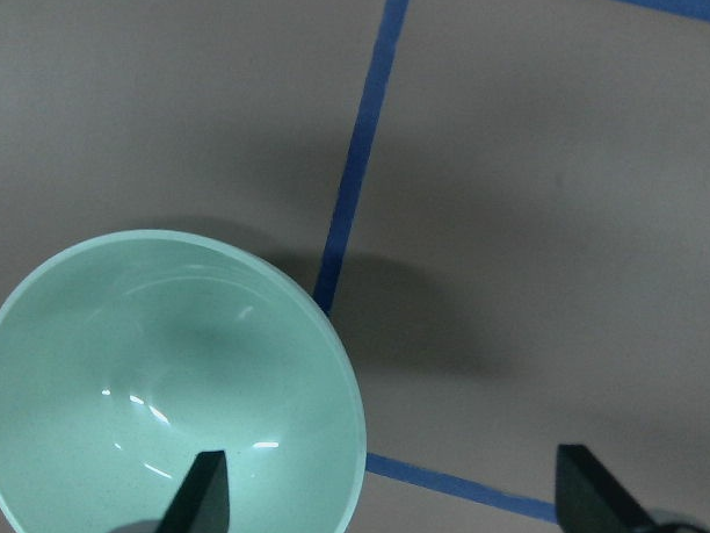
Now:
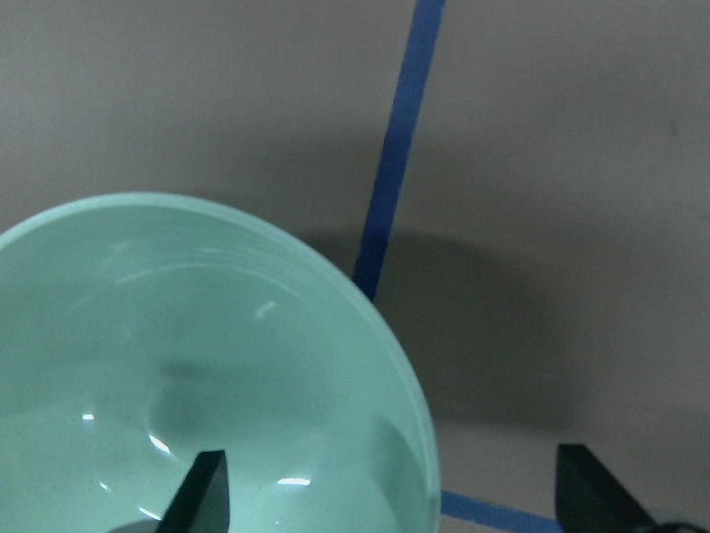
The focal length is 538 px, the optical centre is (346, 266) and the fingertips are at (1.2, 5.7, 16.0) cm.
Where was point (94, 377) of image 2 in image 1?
[109, 364]
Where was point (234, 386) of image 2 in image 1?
[220, 371]
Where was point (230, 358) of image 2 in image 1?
[217, 349]
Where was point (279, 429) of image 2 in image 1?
[254, 405]
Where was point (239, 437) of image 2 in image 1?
[223, 412]
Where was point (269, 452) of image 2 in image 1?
[246, 424]
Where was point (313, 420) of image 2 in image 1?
[281, 399]
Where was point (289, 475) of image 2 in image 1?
[261, 440]
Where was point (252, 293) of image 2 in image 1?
[234, 299]
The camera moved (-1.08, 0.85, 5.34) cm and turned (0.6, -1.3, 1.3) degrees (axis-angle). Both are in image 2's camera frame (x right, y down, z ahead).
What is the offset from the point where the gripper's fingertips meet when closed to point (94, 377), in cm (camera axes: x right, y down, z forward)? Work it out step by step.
Same point in image 1: (109, 364)
Lens distortion: small
With the camera's turn undone = (109, 364) rotated by (-0.6, 1.3, -1.3) degrees = (125, 374)
Shift in x = 125 − 94 = 31 px
Pixels from centre = 125 − 346 = -221 px
Depth = (focal length × move right − pixels from centre × move ahead) / shift = (538 × (-1.08) − (-221) × 5.34) / 31 = (-581.04 − (-1180.14)) / 31 = 599.1 / 31 = 19.3 cm
Right of the camera = (x − centre x) × depth / focal length = (94 − 346) × 19.3 / 538 = -9.0 cm
Down from the camera = (y − centre y) × depth / focal length = (377 − 266) × 19.3 / 538 = 4.0 cm
Offset = (right, down, depth) − fingertips = (-9.0, 4.0, 19.3) − (1.2, 5.7, 16.0) = (-10.2, -1.7, 3.3) cm
Would closing now pinch that exact spot? no
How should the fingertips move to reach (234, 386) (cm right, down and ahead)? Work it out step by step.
Same point in image 1: (220, 371)
Lens distortion: small
With the camera's turn undone = (220, 371) rotated by (-0.6, 1.3, -1.3) degrees = (235, 379)
Shift in y = 379 − 386 = -7 px, too small to triangulate
Depth ≈ 19.9 cm
Right of the camera = (x − centre x) × depth / focal length = (234 − 346) × 19.9 / 538 = -4.1 cm
Down from the camera = (y − centre y) × depth / focal length = (386 − 266) × 19.9 / 538 = 4.4 cm
Offset = (right, down, depth) − fingertips = (-4.1, 4.4, 19.9) − (1.2, 5.7, 16.0) = (-5.3, -1.3, 3.9) cm
Would closing now pinch that exact spot? no
